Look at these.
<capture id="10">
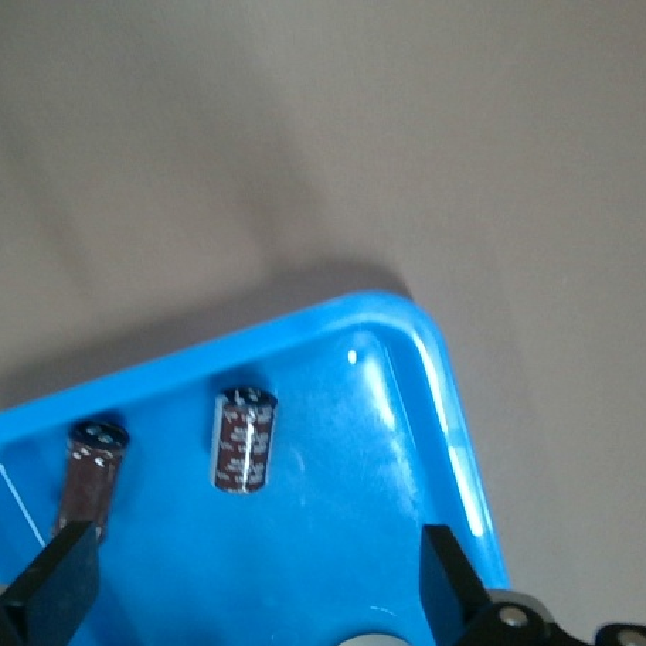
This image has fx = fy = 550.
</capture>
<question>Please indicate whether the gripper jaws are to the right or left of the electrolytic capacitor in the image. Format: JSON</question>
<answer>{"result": "right"}</answer>
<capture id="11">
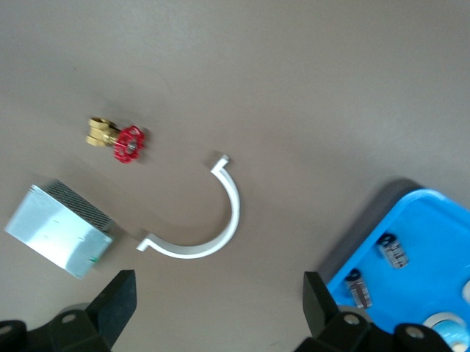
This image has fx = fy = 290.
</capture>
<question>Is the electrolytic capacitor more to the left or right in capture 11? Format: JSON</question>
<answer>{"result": "right"}</answer>
